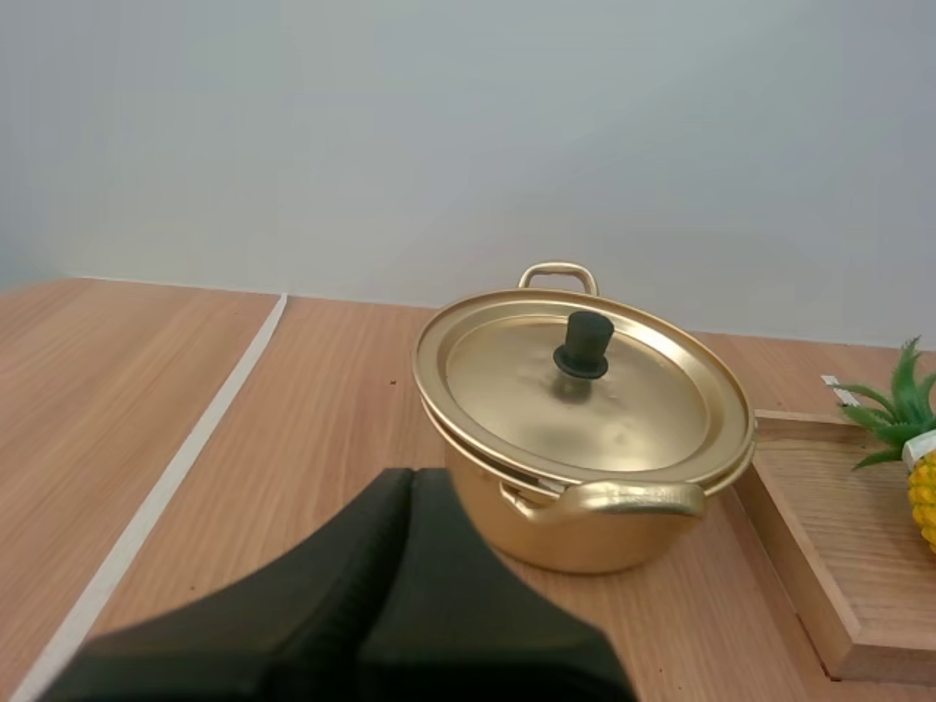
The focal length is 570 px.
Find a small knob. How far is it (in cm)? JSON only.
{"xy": [579, 357], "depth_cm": 27.9}
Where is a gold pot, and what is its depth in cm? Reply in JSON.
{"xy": [590, 423], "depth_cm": 25.6}
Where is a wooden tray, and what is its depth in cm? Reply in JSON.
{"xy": [853, 559], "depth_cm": 28.6}
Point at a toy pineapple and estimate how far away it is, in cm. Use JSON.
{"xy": [901, 423], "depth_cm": 32.0}
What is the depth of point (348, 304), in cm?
49.3
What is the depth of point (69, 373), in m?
0.38
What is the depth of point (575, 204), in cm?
45.1
